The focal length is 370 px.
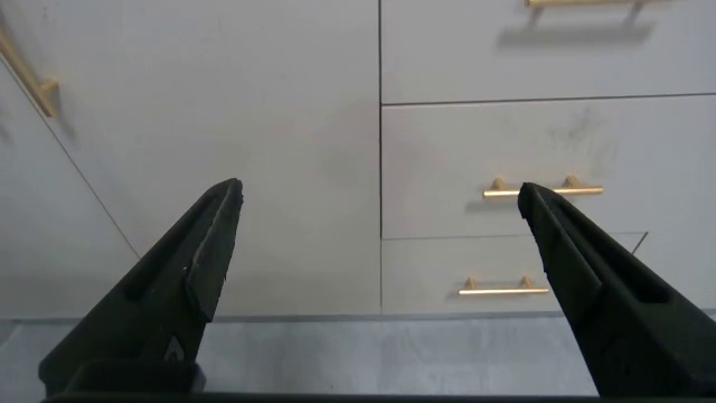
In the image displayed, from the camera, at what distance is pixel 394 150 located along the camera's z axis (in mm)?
439

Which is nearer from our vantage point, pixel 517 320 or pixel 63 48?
pixel 63 48

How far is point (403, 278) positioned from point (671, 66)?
1.438 feet

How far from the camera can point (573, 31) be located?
1.142ft

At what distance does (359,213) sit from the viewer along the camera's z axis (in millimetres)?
512

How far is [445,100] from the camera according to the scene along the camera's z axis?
0.40 m

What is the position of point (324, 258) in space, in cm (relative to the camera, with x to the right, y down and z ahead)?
(-5.0, 9.3, 58.2)

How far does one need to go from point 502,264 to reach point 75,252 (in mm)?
689

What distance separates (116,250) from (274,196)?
0.965 feet

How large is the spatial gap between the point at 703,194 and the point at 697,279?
0.736 feet

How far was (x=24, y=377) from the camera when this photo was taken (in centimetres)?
72.8

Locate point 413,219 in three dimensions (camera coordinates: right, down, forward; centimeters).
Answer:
(8.1, 2.9, 52.0)

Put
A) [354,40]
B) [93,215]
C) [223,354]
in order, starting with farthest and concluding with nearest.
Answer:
[223,354] → [93,215] → [354,40]

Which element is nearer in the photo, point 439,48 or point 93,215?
point 439,48

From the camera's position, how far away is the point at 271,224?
20.87 inches

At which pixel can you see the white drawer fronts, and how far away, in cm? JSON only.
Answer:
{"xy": [537, 133], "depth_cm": 42.5}

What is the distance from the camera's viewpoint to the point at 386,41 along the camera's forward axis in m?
0.35

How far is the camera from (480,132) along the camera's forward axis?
1.387 ft
